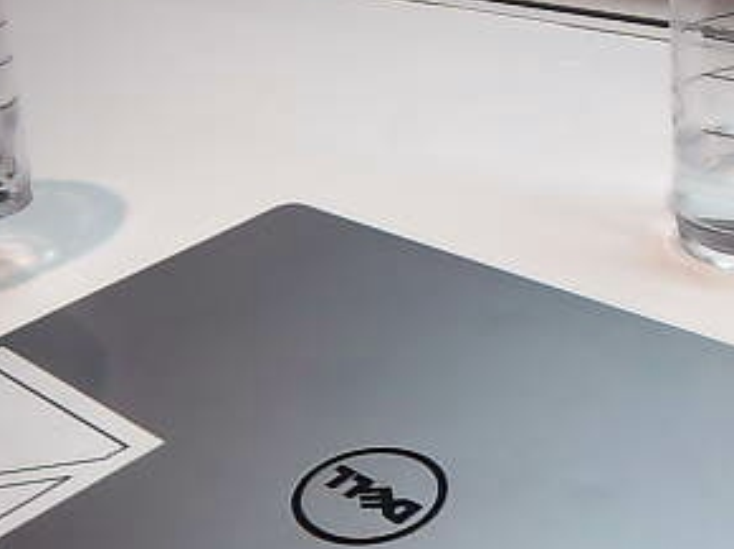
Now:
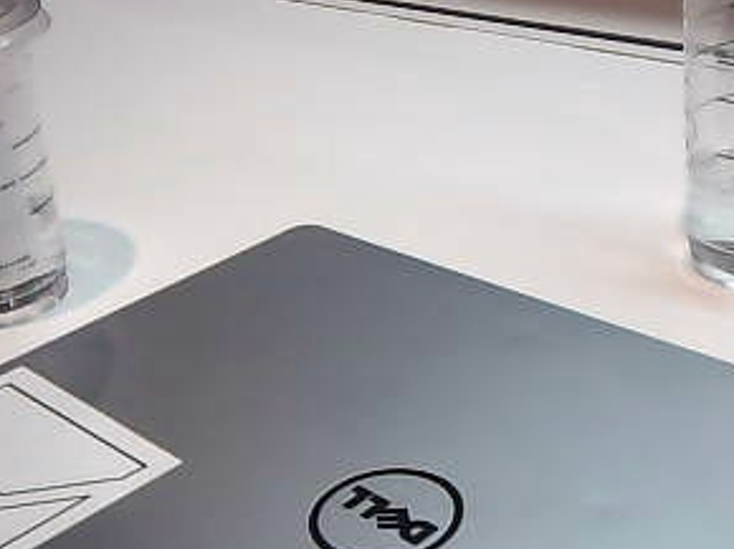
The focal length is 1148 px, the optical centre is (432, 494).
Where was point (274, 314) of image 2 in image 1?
[258, 294]
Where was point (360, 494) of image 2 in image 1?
[344, 474]
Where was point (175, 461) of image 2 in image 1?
[158, 442]
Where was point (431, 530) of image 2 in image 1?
[415, 509]
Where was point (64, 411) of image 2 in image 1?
[44, 391]
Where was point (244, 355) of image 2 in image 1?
[227, 335]
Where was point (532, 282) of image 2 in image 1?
[519, 260]
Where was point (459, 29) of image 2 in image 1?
[443, 6]
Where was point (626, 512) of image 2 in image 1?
[611, 491]
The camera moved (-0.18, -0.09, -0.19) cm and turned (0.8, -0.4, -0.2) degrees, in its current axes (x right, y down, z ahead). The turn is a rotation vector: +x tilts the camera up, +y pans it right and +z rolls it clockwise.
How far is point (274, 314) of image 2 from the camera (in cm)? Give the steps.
Same point in image 1: (258, 294)
Lens distortion: small
Without the rotation = (258, 294) rotated by (-0.8, 0.4, 0.2) degrees = (267, 310)
Parallax in x = 267 - 274 = -7 px, too small to triangulate
Depth ≈ 38.6 cm
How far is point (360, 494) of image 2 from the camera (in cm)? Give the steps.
Same point in image 1: (344, 474)
Lens distortion: small
Without the rotation = (344, 474) rotated by (-0.8, 0.4, 0.2) degrees = (352, 490)
Parallax in x = 352 - 360 = -8 px, too small to triangulate
Depth ≈ 30.2 cm
